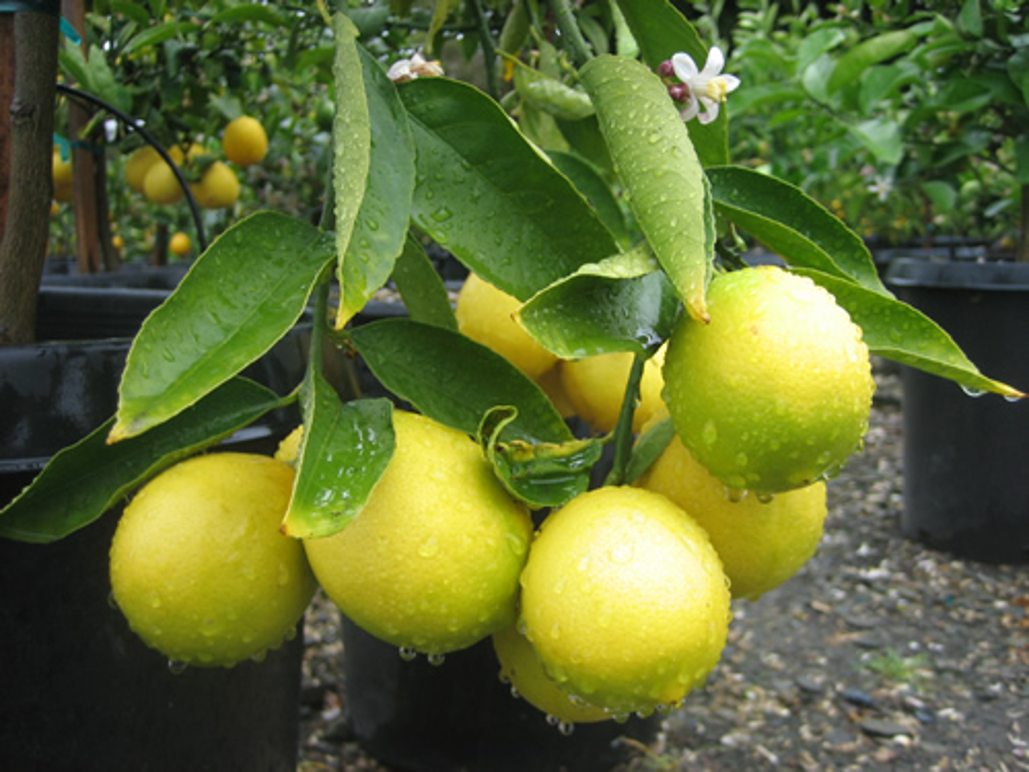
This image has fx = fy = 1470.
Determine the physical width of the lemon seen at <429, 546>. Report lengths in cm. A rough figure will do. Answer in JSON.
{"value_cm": 7}
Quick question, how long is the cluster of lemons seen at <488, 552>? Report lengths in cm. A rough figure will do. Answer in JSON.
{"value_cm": 23}
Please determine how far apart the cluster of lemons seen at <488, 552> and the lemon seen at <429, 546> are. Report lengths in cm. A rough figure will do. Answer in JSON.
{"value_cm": 2}
